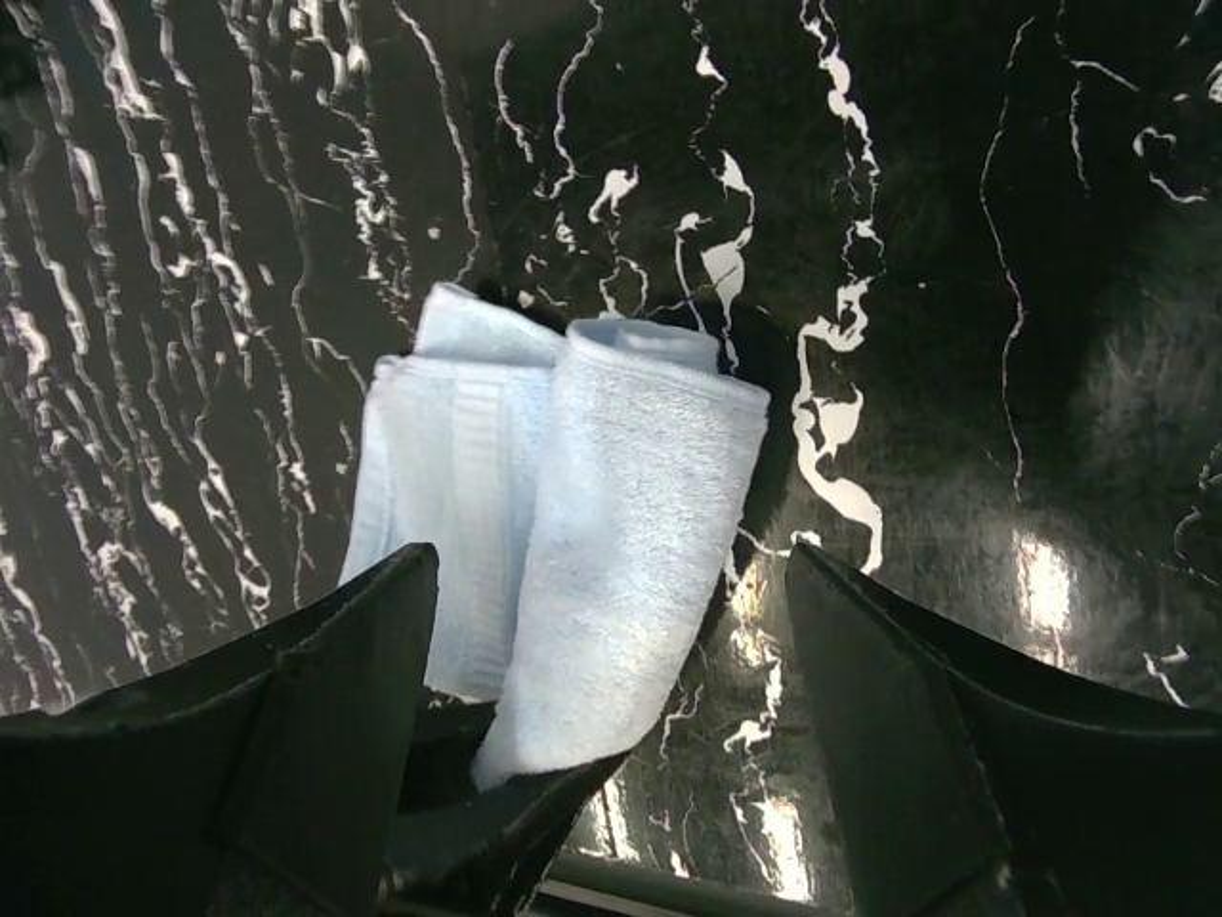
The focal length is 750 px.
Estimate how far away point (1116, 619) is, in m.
0.222
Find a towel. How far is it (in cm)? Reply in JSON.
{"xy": [655, 438], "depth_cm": 22.5}
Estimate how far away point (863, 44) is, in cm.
21.1
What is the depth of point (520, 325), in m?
0.275
